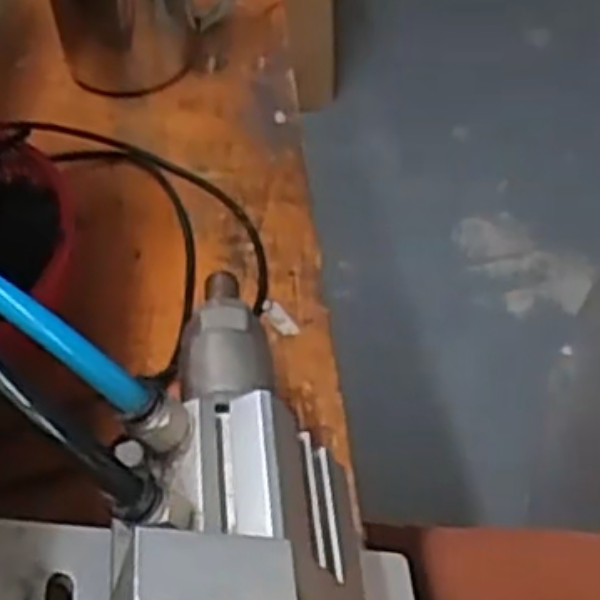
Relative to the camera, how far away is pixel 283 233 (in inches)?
17.33

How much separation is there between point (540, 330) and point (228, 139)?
95.5 centimetres

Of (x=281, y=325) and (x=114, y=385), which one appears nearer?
(x=114, y=385)

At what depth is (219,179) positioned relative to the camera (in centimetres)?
46.6

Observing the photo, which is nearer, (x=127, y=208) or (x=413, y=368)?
(x=127, y=208)

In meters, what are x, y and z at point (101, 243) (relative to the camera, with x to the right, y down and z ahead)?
(-0.086, -0.025, 0.436)

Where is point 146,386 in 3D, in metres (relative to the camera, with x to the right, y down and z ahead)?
(-0.039, 0.022, 0.256)

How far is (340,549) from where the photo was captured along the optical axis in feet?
0.881

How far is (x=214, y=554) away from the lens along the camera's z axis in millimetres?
232

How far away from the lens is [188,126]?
19.27 inches

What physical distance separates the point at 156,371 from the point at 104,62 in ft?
0.621

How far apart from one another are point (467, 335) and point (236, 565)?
3.822 ft

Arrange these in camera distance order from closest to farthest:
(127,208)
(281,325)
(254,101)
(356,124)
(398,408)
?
(281,325)
(127,208)
(254,101)
(398,408)
(356,124)

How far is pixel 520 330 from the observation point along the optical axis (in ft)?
4.486

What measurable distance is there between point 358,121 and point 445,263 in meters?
0.316

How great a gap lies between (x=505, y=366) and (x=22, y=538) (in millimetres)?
1124

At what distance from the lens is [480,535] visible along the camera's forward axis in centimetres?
52.1

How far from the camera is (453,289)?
1394 mm

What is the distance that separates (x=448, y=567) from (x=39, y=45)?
1.093ft

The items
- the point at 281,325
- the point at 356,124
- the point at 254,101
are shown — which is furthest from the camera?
the point at 356,124

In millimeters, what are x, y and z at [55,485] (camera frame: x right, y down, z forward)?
(-88, 67, 363)

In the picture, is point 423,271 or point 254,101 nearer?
point 254,101

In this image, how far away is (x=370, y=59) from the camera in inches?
67.11
